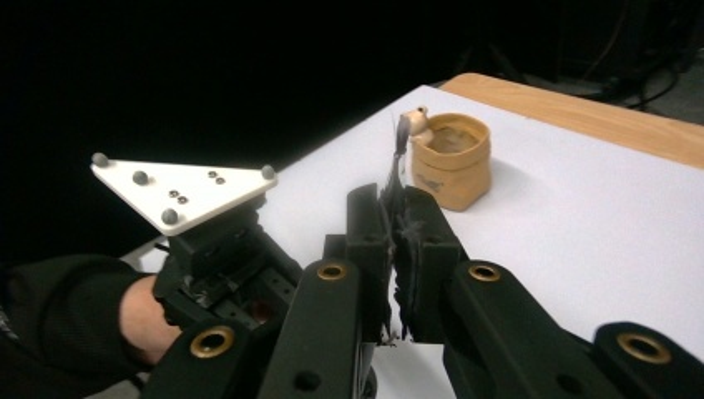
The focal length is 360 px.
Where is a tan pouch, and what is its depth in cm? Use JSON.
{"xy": [452, 163], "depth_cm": 33.8}
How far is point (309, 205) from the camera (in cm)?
45.5
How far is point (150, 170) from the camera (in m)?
0.18
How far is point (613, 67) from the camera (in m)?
1.40
